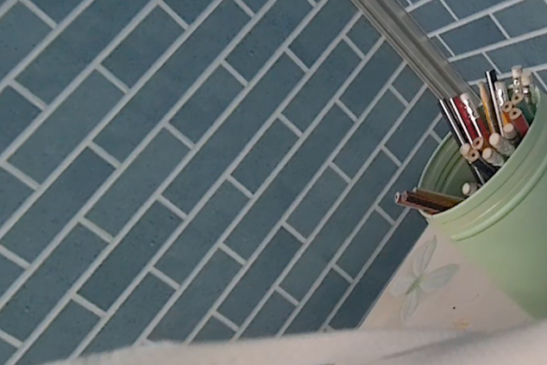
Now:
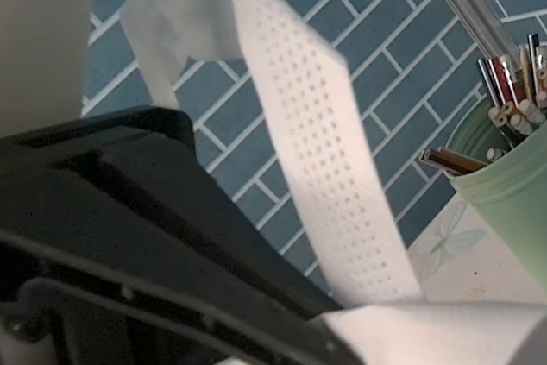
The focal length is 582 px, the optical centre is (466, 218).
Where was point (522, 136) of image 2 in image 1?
[494, 168]
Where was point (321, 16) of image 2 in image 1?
[271, 75]
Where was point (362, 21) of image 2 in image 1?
[313, 74]
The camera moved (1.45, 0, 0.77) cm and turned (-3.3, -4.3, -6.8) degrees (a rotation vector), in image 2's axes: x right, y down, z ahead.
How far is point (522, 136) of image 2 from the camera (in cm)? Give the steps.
Same point in image 1: (494, 168)
Lens distortion: small
Corrected for the turn = (494, 168) rotated by (3.3, 4.3, 6.8) degrees = (546, 140)
Parallax in x = 546 − 522 = 24 px
Pixels from centre = 546 − 466 = 80 px
Depth = (focal length × move right − pixels from centre × move ahead) ÷ parallax = (582 × 1.45 − 80 × 0.77) ÷ 24 = (843.9 − 61.6) ÷ 24 = 782.3 ÷ 24 = 32.6 cm
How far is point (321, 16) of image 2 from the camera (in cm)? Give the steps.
Same point in image 1: (271, 75)
Lens distortion: small, but non-square pixels can throw off triangulation
Depth by eye ≈ 69.8 cm
